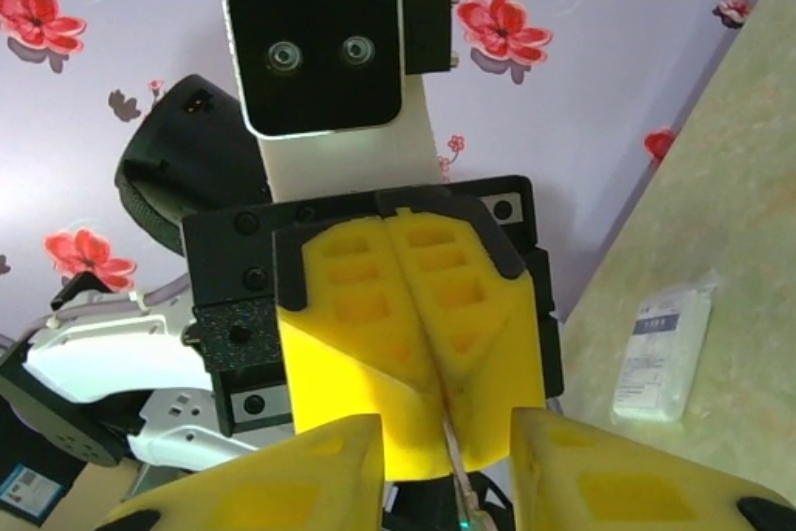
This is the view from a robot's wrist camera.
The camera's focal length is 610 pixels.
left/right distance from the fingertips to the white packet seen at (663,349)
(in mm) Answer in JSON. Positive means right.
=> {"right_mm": 168}
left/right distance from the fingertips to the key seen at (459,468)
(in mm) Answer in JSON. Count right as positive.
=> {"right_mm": 2}
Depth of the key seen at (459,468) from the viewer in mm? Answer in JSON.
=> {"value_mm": 91}
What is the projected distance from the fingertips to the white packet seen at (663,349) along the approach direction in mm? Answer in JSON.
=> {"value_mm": 290}
